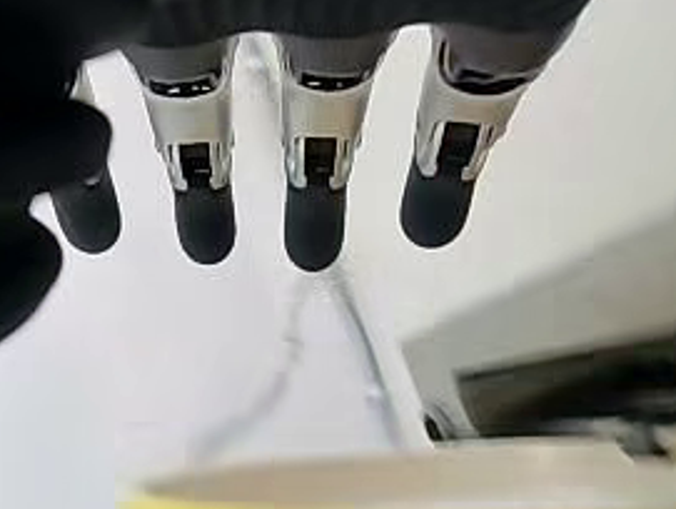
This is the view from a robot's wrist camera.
(1) Quick one: depth of point <183, 215>? In m, please.
Solution: 0.174
(2) Quick one: depth of point <138, 353>? In m, please.
Solution: 0.476
(3) Quick one: depth of point <68, 380>? In m, please.
Solution: 0.467
(4) Quick one: depth of point <323, 195>? In m, please.
Solution: 0.174
(5) Quick one: depth of point <617, 225>? In m, please.
Solution: 0.193
(6) Quick one: depth of point <205, 108>? In m, please.
Solution: 0.144
